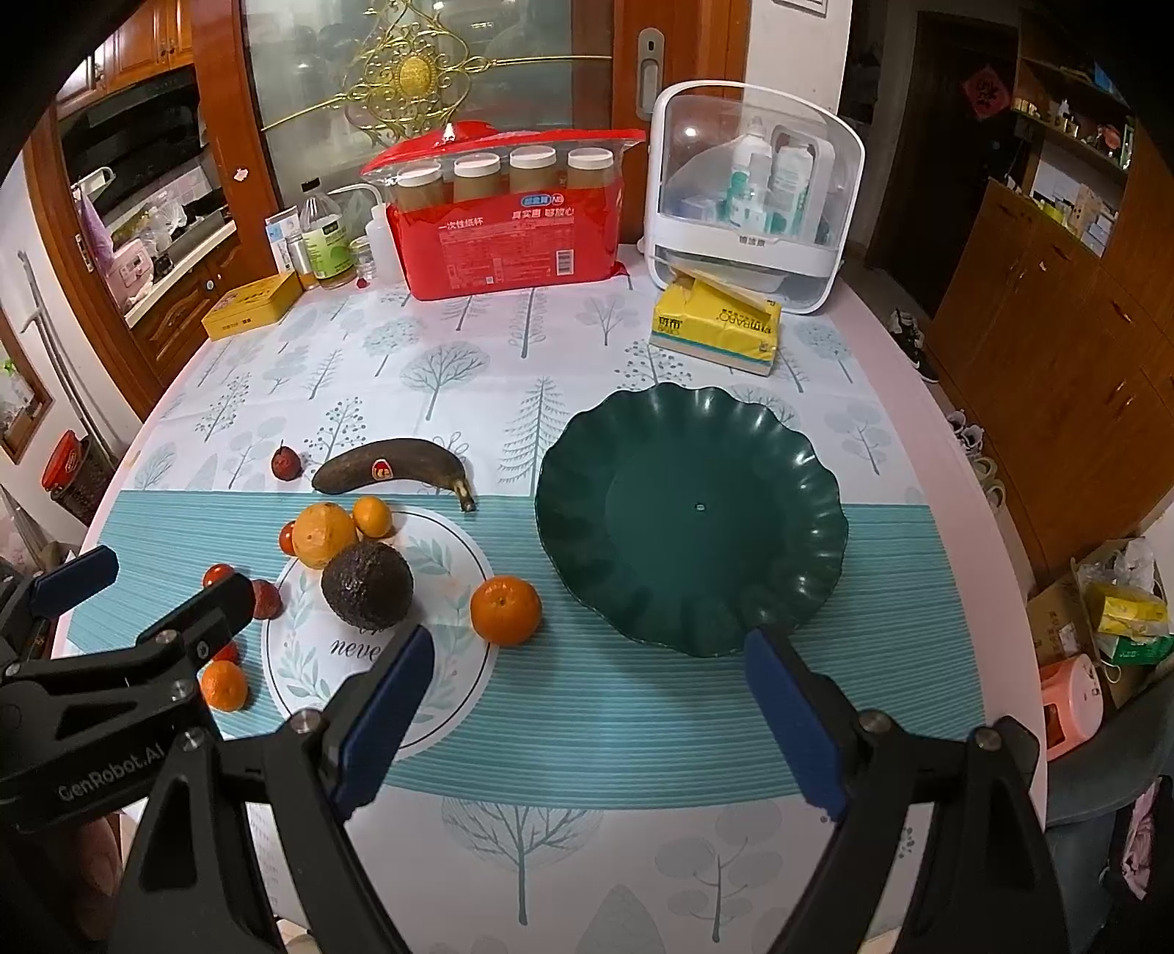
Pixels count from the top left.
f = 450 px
depth order the small orange at pixel <503, 607> vs the green plate - farther: green plate
closer to viewer the dark banana vs the avocado: avocado
the small orange at pixel <503, 607> width, estimated (mm): 44
